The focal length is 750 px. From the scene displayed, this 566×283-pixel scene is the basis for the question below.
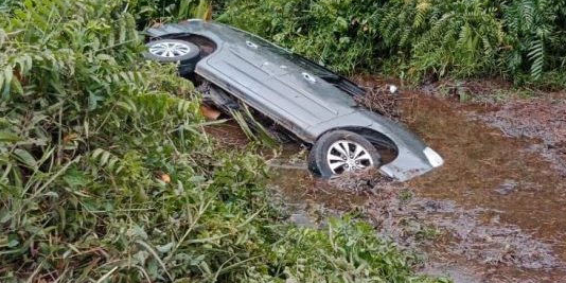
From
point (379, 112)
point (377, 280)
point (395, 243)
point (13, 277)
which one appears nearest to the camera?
point (13, 277)

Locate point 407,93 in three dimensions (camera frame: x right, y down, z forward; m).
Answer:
(1.46, -0.56, 8.75)

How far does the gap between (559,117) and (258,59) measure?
319cm

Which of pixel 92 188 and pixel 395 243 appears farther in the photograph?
pixel 395 243

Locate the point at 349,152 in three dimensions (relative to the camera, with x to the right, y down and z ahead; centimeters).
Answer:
(56, 9, 627)

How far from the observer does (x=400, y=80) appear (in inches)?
364

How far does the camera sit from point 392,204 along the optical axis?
5671mm

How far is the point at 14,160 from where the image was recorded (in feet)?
9.09

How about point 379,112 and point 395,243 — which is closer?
point 395,243

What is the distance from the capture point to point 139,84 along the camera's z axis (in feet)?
11.0

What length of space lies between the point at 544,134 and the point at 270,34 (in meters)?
4.27

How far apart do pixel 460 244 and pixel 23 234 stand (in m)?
3.22

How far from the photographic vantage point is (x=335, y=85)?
7463mm

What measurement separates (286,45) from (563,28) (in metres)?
3.49

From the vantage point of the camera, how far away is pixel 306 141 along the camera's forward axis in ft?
21.3

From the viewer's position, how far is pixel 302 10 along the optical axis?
33.2 ft

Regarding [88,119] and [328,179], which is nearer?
[88,119]

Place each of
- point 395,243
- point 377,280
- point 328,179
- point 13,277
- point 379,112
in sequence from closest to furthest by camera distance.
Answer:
point 13,277
point 377,280
point 395,243
point 328,179
point 379,112

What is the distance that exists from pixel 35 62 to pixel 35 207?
578 mm

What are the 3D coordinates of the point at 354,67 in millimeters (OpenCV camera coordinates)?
(922, -956, 9616)

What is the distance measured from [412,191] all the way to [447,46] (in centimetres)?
350

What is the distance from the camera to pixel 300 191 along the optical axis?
5.88 metres

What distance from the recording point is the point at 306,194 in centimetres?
582
